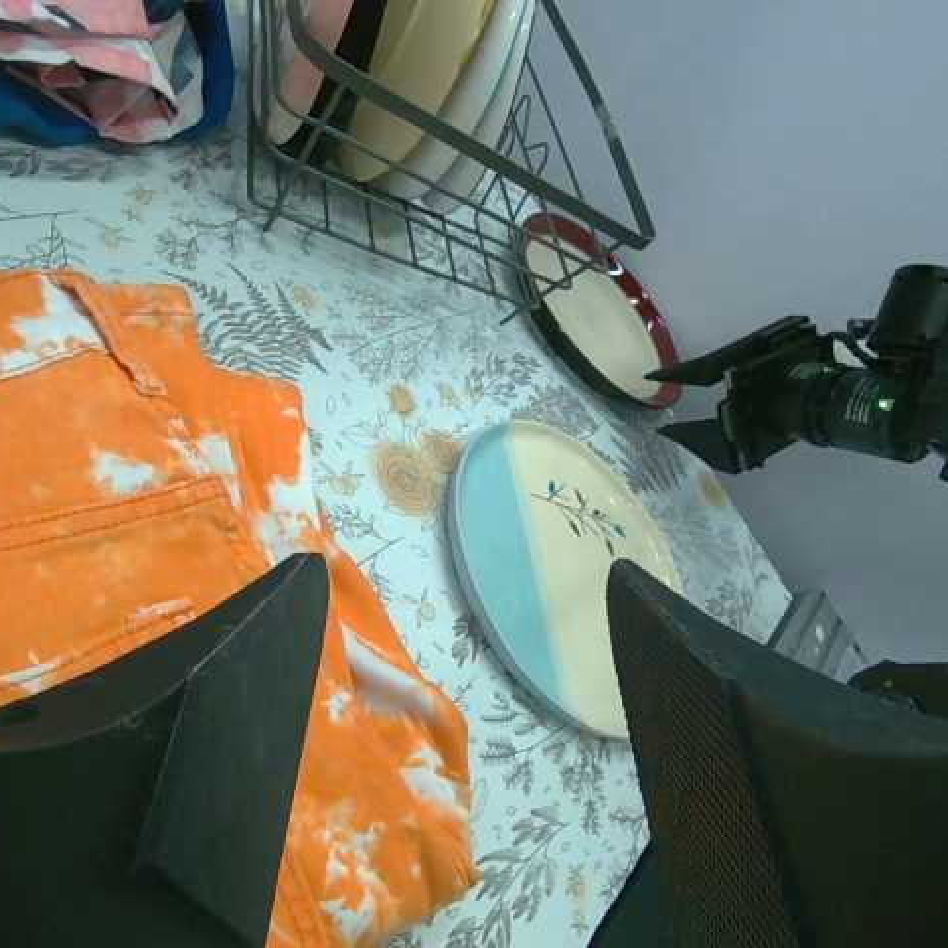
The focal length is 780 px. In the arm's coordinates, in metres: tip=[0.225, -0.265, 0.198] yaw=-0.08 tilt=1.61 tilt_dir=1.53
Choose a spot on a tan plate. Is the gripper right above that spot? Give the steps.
Tan plate: at (429, 38)
Spot straight below the gripper: (100, 818)
Error right in the image ≈ -0.005 m (measured in the arm's xy plane; from this camera angle, the point appears right of the landing spot)
Error up in the image ≈ 0.363 m
Image right, in the arm's axes = (cos(yaw), sin(yaw)) = (cos(-0.08), sin(-0.08)) = (0.997, -0.080)
Image up, in the arm's axes = (-sin(yaw), cos(yaw)) = (0.080, 0.997)
Move = error right * image right + error up * image up = -0.005 * (0.997, -0.080) + 0.363 * (0.080, 0.997) = (0.024, 0.362) m
Target = tip + move = (0.225, -0.265) + (0.024, 0.362) = (0.249, 0.097) m
Distance to move = sqrt(0.024^2 + 0.362^2) = 0.363 m
Lined up (within 0.02 m)? 0.363 >= 0.02, so no
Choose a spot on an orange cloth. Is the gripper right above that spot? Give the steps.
Orange cloth: at (70, 484)
Spot straight below the gripper: (100, 818)
Error right in the image ≈ -0.056 m
Error up in the image ≈ 0.083 m
Image right, in the arm's axes = (cos(yaw), sin(yaw)) = (cos(-0.08), sin(-0.08)) = (0.997, -0.080)
Image up, in the arm's axes = (-sin(yaw), cos(yaw)) = (0.080, 0.997)
Move = error right * image right + error up * image up = -0.056 * (0.997, -0.080) + 0.083 * (0.080, 0.997) = (-0.049, 0.087) m
Target = tip + move = (0.225, -0.265) + (-0.049, 0.087) = (0.176, -0.178) m
Distance to move = sqrt((-0.049)^2 + 0.087^2) = 0.100 m
Lined up (within 0.02 m)? 0.100 >= 0.02, so no
